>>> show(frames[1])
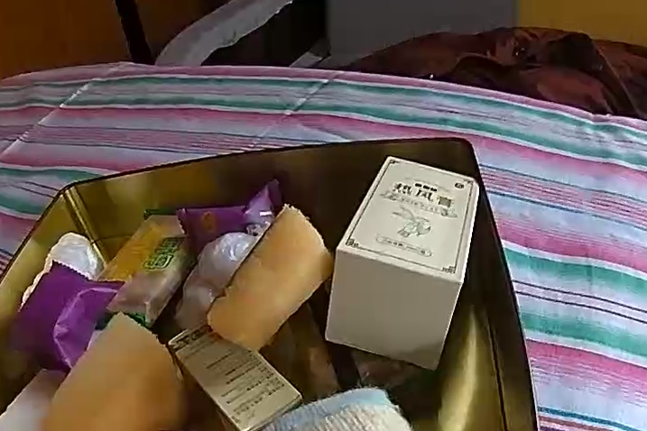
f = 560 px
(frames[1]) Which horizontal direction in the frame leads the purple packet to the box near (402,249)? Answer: right
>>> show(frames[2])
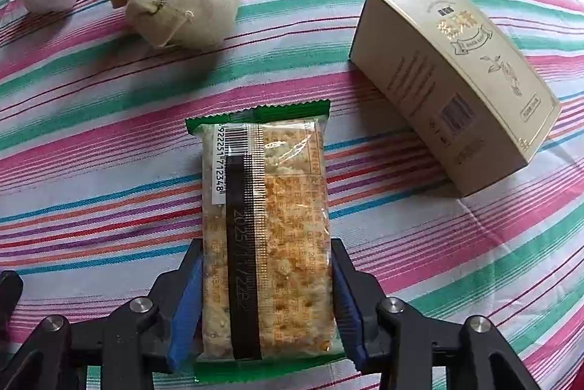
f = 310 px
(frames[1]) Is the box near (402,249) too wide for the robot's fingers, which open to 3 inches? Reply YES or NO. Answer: NO
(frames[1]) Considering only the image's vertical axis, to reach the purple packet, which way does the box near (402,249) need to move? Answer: down
